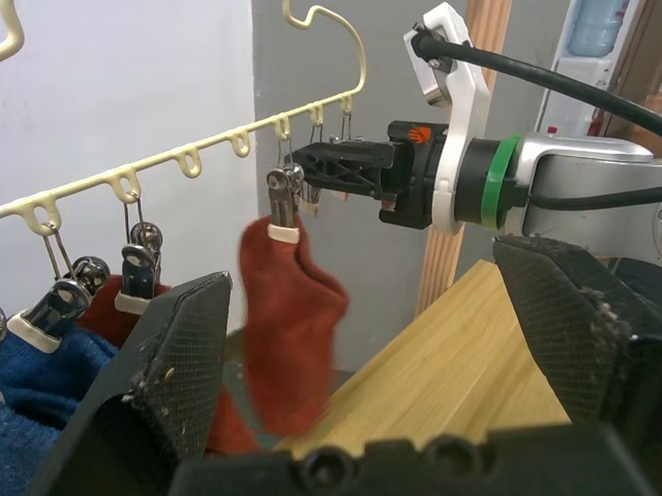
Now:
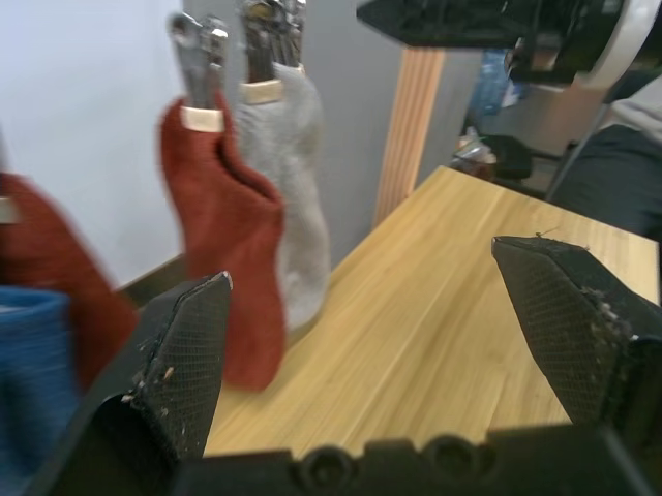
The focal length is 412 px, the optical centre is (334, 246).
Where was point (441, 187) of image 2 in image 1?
[480, 281]
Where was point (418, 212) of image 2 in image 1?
[457, 304]
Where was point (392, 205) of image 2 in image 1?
[431, 297]
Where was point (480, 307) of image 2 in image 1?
[514, 400]
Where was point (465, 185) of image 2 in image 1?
hidden
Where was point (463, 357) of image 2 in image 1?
hidden
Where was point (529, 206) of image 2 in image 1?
hidden
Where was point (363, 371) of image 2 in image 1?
hidden
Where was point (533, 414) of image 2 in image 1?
out of view
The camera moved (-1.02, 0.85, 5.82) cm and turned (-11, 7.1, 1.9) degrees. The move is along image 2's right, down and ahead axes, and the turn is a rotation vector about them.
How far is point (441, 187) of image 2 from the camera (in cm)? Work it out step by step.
In image 1: (480, 281)
Lens distortion: small
With the camera's turn undone = (480, 281) rotated by (11, -7.1, -1.9) degrees = (425, 198)
Shift in x = 425 - 441 = -16 px
Pixels from centre = 425 - 334 = 91 px
Depth = (focal length · move right - pixels from centre · move ahead) / shift = (412 · (-1.02) - 91 · 5.82) / (-16) = (-420.24 - 529.62) / (-16) = -949.86 / (-16) = 59.4 cm
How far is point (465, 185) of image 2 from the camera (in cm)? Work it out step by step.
In image 1: hidden, so can't triangulate
Estimated depth ≈ 61.5 cm
